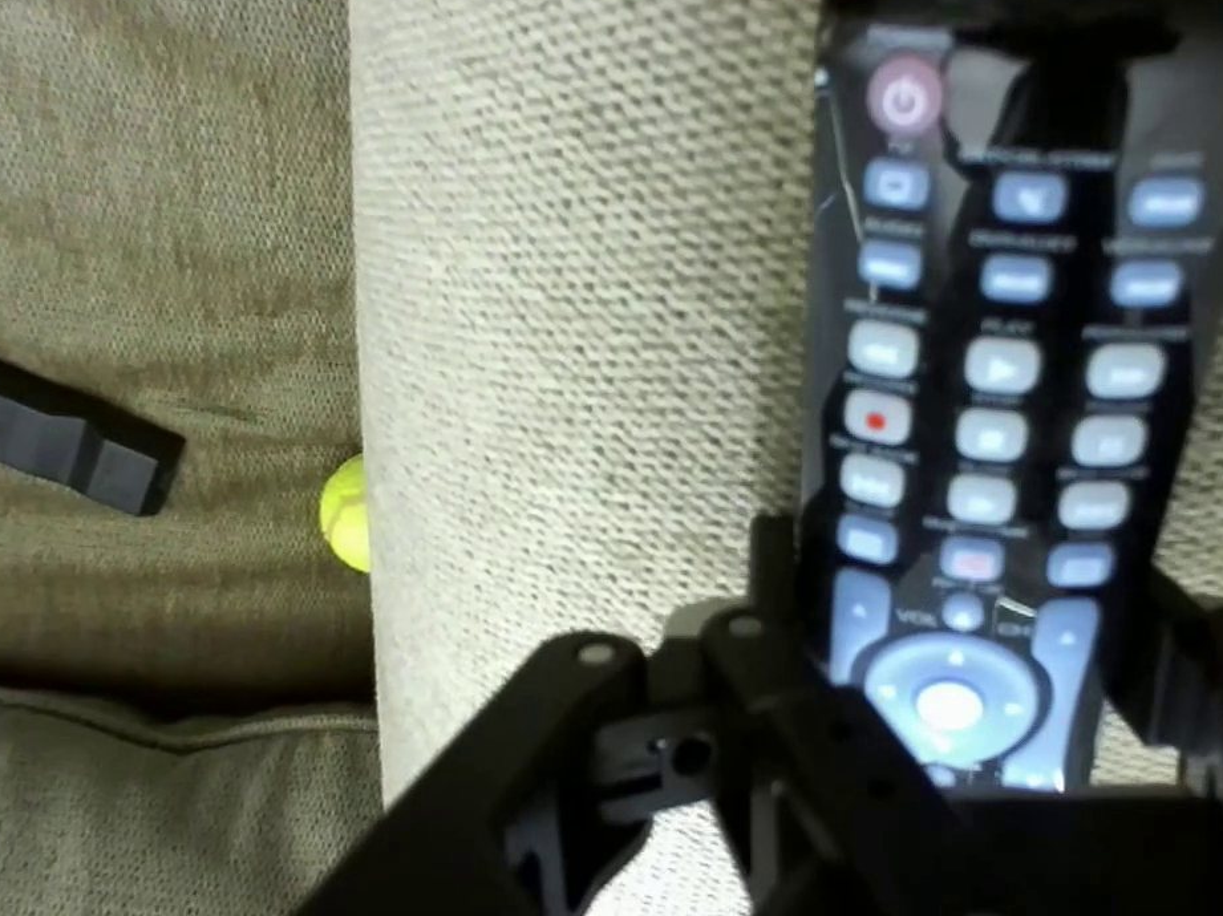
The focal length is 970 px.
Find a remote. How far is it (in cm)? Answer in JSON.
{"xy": [1048, 94], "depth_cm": 10.2}
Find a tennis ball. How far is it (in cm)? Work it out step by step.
Pixel: (345, 489)
Edges: (340, 467), (346, 563)
Size in pixels = √((346 − 340)² + (563 − 467)²) = 96 px
Real size ≈ 4.8 cm
Distance = focal length × real size ÷ size in pixels = 970 × 4.8 ÷ 96 = 48.5 cm
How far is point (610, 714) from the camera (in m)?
0.109
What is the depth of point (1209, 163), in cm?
10.5
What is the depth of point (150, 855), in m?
0.440
